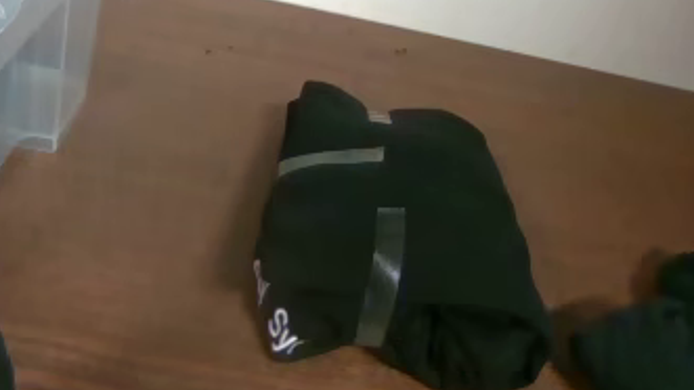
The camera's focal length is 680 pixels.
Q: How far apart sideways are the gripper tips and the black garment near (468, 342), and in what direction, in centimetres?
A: right 5.6
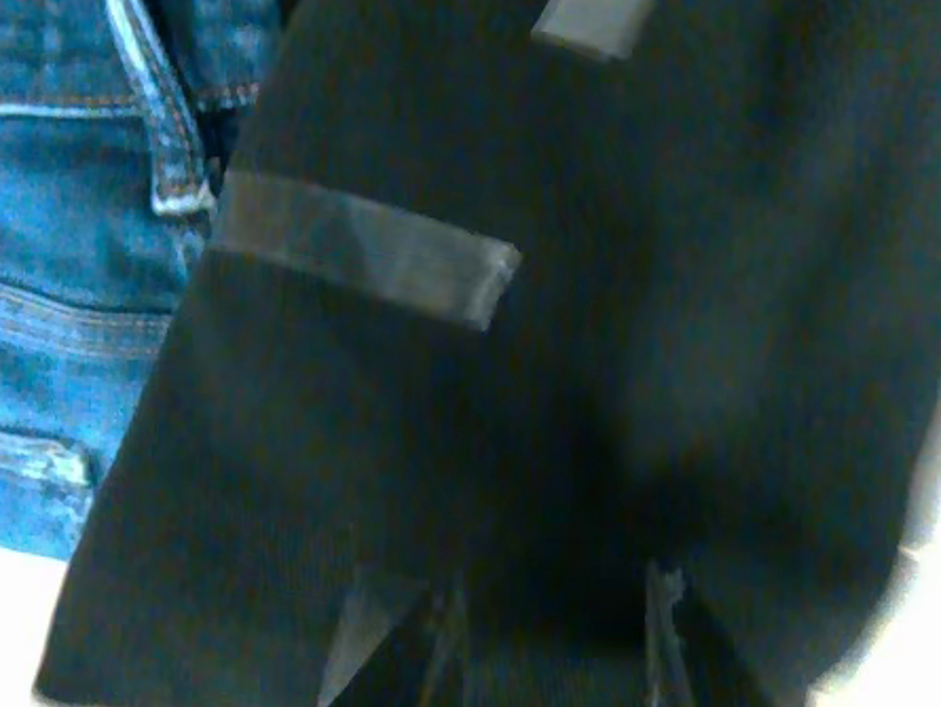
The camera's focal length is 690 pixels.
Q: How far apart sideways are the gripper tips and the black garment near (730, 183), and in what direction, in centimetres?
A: right 3.2
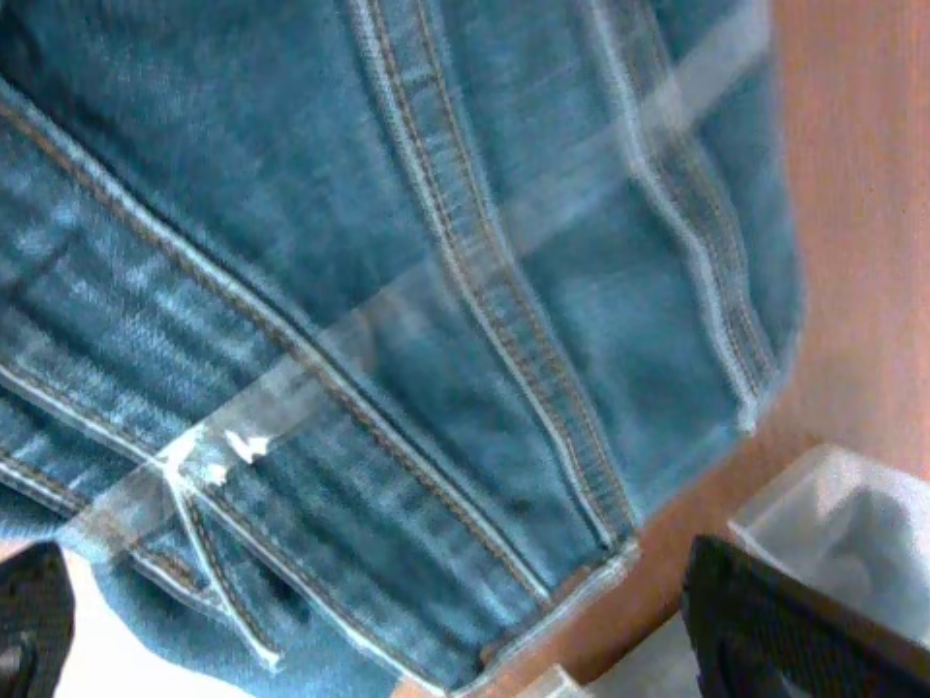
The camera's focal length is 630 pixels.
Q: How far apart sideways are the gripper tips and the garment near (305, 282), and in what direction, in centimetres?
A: left 1.2
